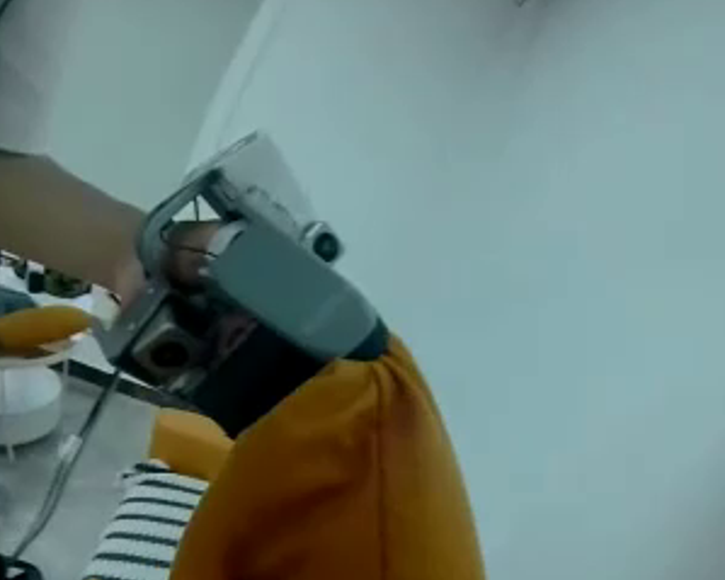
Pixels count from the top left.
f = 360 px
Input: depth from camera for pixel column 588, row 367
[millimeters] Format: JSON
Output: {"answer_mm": 513}
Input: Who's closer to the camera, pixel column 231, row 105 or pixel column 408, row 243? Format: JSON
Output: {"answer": "pixel column 408, row 243"}
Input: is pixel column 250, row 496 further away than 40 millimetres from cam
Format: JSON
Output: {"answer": true}
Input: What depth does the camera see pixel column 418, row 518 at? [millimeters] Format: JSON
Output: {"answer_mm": 76}
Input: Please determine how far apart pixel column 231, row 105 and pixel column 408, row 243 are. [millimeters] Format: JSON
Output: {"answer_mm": 1019}
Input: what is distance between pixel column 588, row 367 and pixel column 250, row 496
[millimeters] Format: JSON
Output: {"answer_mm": 579}
